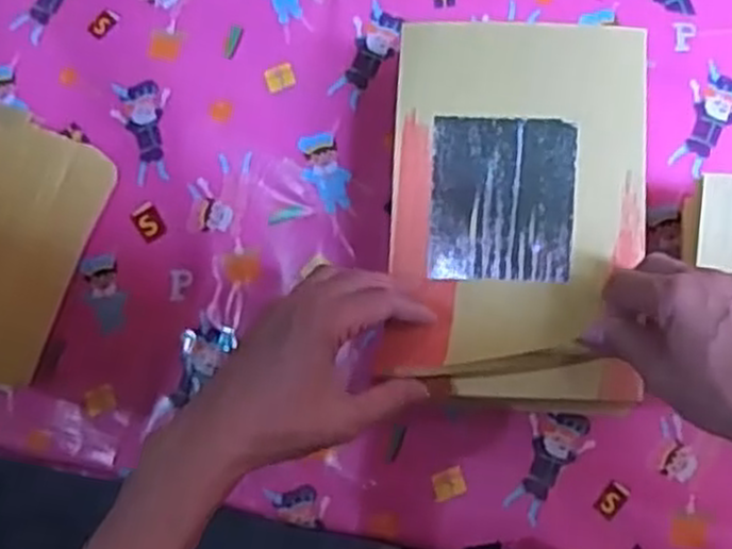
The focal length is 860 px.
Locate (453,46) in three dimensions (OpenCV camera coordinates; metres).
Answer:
(0.056, -0.145, 0.535)

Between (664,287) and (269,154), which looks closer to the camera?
(664,287)

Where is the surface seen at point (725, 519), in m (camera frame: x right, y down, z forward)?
(0.232, 0.160, 0.531)

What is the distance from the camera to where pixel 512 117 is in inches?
20.66

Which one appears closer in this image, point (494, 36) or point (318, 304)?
point (318, 304)

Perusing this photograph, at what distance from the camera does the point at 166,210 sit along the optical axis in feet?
2.10

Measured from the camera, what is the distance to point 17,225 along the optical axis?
0.56 meters

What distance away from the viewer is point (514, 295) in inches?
20.11

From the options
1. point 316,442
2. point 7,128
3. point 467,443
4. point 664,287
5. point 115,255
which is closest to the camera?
point 664,287

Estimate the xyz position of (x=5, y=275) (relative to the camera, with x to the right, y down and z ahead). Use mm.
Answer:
(-215, -1, 571)

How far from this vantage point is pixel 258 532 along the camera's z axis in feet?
4.68

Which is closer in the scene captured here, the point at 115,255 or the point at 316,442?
the point at 316,442

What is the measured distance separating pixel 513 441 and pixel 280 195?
0.24m

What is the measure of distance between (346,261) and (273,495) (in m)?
0.16

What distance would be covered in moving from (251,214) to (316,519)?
214mm

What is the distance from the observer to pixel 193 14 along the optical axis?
2.166 ft

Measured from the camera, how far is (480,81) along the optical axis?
0.53 meters

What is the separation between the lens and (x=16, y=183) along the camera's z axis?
55.0 centimetres

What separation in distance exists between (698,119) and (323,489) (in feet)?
1.19

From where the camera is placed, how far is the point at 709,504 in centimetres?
53.5

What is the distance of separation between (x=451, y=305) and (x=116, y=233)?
264mm

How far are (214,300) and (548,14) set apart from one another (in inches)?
12.39

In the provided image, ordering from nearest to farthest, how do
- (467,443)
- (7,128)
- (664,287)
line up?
(664,287) → (7,128) → (467,443)
